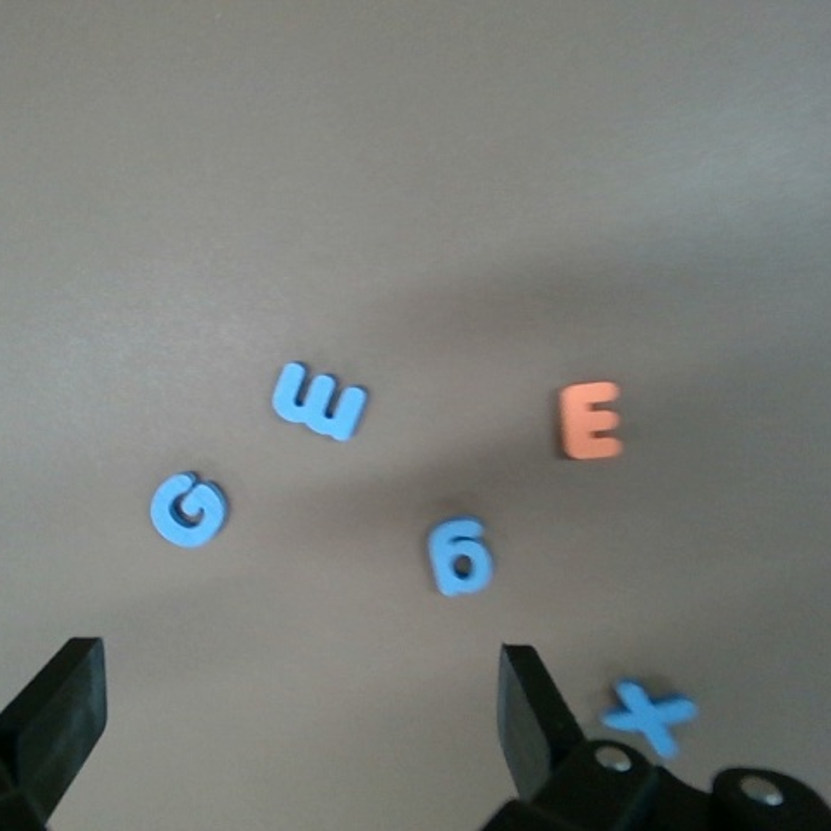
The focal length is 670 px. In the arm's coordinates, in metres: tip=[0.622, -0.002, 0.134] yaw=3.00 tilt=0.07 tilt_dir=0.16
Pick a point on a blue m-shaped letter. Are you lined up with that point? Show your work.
Blue m-shaped letter: pixel (310, 407)
Spot straight below the gripper: (343, 527)
Gap right in the image ≈ -0.012 m
Gap up in the image ≈ 0.056 m
Image right, in the arm's axes = (cos(yaw), sin(yaw)) = (cos(3.00), sin(3.00)) = (-0.990, 0.141)
Image up, in the arm's axes = (-sin(yaw), cos(yaw)) = (-0.141, -0.990)
Move = gap right * image right + gap up * image up = -0.012 * (-0.990, 0.141) + 0.056 * (-0.141, -0.990) = (0.004, -0.057) m
Target = tip + move = (0.622, -0.002) + (0.004, -0.057) = (0.626, -0.059) m
Length of the move = sqrt(0.004^2 + (-0.057)^2) = 0.057 m
Lined up (within 0.02 m)? 0.057 >= 0.02, so no
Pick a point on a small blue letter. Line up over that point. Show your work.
Small blue letter: pixel (187, 509)
Spot straight below the gripper: (343, 527)
Gap right in the image ≈ -0.068 m
Gap up in the image ≈ 0.010 m
Image right, in the arm's axes = (cos(yaw), sin(yaw)) = (cos(3.00), sin(3.00)) = (-0.990, 0.141)
Image up, in the arm's axes = (-sin(yaw), cos(yaw)) = (-0.141, -0.990)
Move = gap right * image right + gap up * image up = -0.068 * (-0.990, 0.141) + 0.010 * (-0.141, -0.990) = (0.066, -0.019) m
Target = tip + move = (0.622, -0.002) + (0.066, -0.019) = (0.688, -0.021) m
Length of the move = sqrt(0.066^2 + (-0.019)^2) = 0.069 m
Lined up before the move (within 0.02 m)? 0.069 >= 0.02, so no
